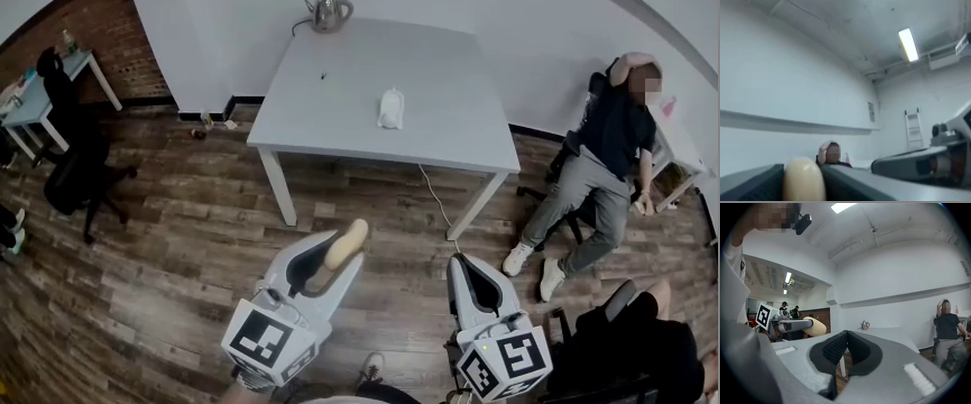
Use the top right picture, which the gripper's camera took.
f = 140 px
Query: Which would the camera see as farther away: the soap near [804, 198] or the spot at pixel [894, 73]?
Result: The spot at pixel [894, 73] is the more distant one.
Query: How much distance separates the camera from the spot at pixel [868, 85]?
Result: Somewhere near 4.10 m.
Query: By what amount is the spot at pixel [918, 114] deeper than the spot at pixel [831, 22]?
Result: Approximately 1.44 m.
Query: Distance of the spot at pixel [893, 124] from the lens?
Result: Estimated at 4.07 m.
Query: Checking: how far is the soap near [804, 198] from the spot at pixel [918, 114]?
Result: Just about 4.16 m.
